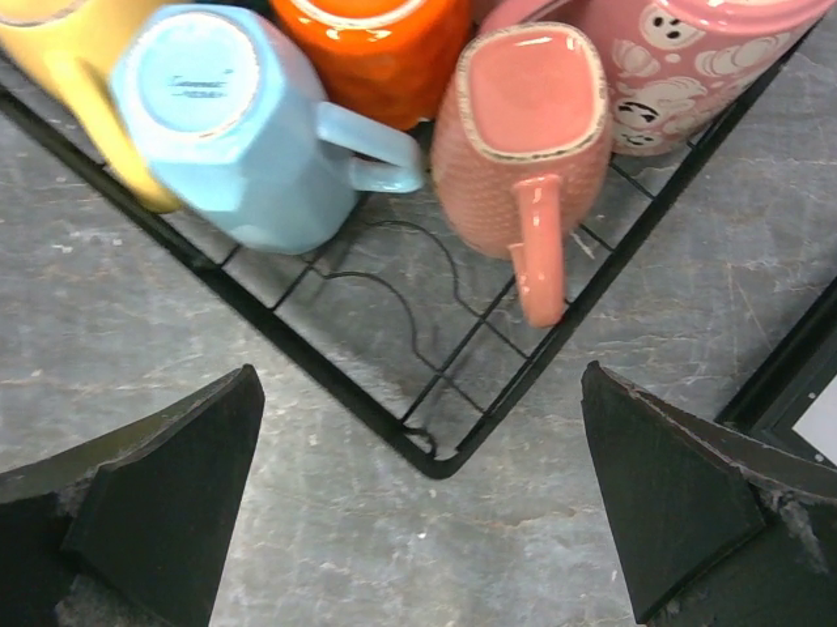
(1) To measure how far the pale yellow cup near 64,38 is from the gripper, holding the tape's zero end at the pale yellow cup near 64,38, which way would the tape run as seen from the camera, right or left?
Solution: right
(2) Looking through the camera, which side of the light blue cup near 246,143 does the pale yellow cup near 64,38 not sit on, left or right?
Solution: right
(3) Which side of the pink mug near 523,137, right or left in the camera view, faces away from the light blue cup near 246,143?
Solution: right
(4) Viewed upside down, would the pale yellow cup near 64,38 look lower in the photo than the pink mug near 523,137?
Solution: yes
